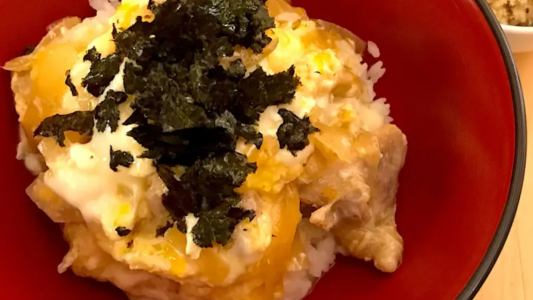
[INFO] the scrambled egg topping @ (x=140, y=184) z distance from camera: 31 cm
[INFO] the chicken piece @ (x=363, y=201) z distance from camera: 32 cm
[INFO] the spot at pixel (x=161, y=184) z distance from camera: 31 cm
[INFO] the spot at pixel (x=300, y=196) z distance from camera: 33 cm
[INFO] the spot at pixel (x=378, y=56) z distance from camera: 38 cm
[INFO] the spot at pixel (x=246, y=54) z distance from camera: 32 cm
